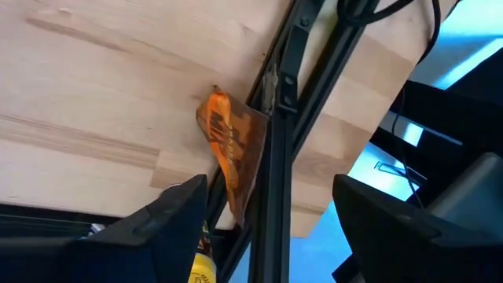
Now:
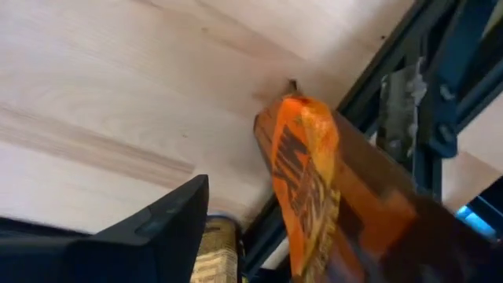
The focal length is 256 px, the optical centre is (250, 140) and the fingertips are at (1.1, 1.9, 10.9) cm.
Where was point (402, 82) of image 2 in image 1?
[270, 77]
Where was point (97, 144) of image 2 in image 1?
[92, 141]
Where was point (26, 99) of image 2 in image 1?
[44, 114]
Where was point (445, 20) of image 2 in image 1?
[285, 43]
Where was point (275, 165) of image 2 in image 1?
[210, 135]
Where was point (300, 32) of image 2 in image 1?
[214, 57]
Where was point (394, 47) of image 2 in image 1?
[269, 59]
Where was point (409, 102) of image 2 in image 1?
[272, 87]
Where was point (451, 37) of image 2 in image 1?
[287, 51]
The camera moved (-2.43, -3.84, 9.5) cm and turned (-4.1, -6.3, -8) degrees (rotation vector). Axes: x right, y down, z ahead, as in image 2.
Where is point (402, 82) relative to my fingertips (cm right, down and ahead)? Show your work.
In image 1: (270, 77)
Lens distortion: small
With the camera's turn undone = (270, 77) rotated by (4.1, 6.3, 8) degrees = (310, 62)
Parallax in x = 310 − 402 = -92 px
Pixels from centre = 310 − 250 = 60 px
Depth = (focal length × move right − pixels from centre × move ahead) ÷ parallax = (256 × (-2.43) − 60 × 9.5) ÷ (-92) = (-622.08 − 570) ÷ (-92) = -1192.08 ÷ (-92) = 13.0 cm
Right of the camera = (x − centre x) × depth ÷ focal length = (402 − 250) × 13.0 ÷ 256 = 7.7 cm
Down from the camera = (y − centre y) × depth ÷ focal length = (82 − 140) × 13.0 ÷ 256 = -2.9 cm
From the fingertips = (right, down, depth) − fingertips = (7.7, -2.9, 13.0) − (1.1, 1.9, 10.9) = (6.6, -4.8, 2.1) cm
Is that point where the fingertips would close? no
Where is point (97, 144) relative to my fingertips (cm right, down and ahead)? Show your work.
In image 1: (92, 141)
Lens distortion: small
With the camera's turn undone = (92, 141) rotated by (4.1, 6.3, 8) degrees = (130, 104)
Parallax in y = 104 − 144 = -40 px
Pixels from centre = 104 − 140 = -36 px
Depth = (focal length × move down − pixels from centre × move ahead) ÷ parallax = (256 × (-3.84) − (-36) × 9.5) ÷ (-40) = (-983.04 − (-342)) ÷ (-40) = -641.04 ÷ (-40) = 16.0 cm
Right of the camera = (x − centre x) × depth ÷ focal length = (97 − 250) × 16.0 ÷ 256 = -9.6 cm
Down from the camera = (y − centre y) × depth ÷ focal length = (144 − 140) × 16.0 ÷ 256 = 0.2 cm
From the fingertips = (right, down, depth) − fingertips = (-9.6, 0.2, 16.0) − (1.1, 1.9, 10.9) = (-10.7, -1.7, 5.1) cm
Is that point where the fingertips would close? no
